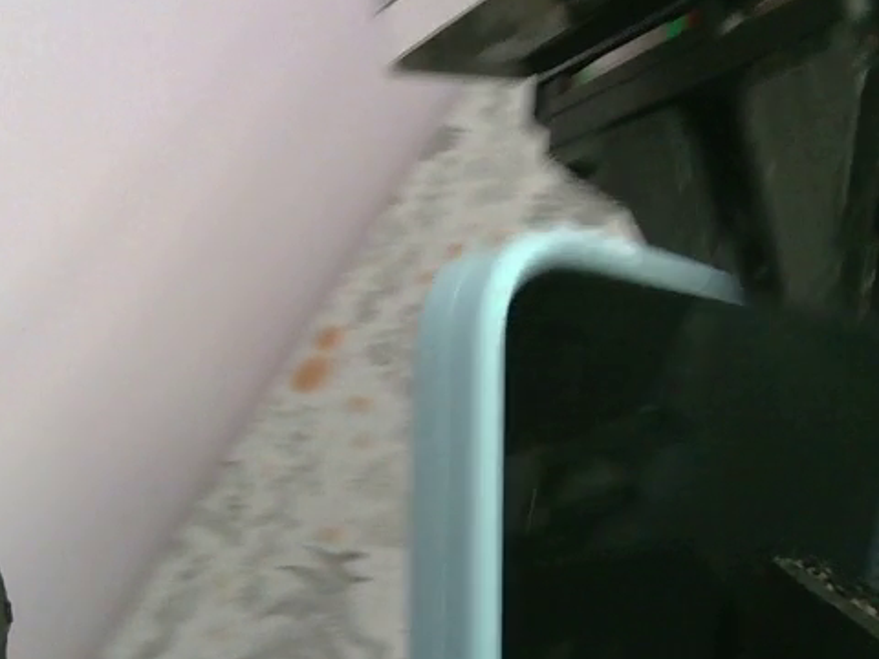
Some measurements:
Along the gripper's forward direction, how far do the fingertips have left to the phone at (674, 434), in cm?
0.7 cm in the pointing direction.

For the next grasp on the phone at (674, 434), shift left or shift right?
Pretty sure it's right.

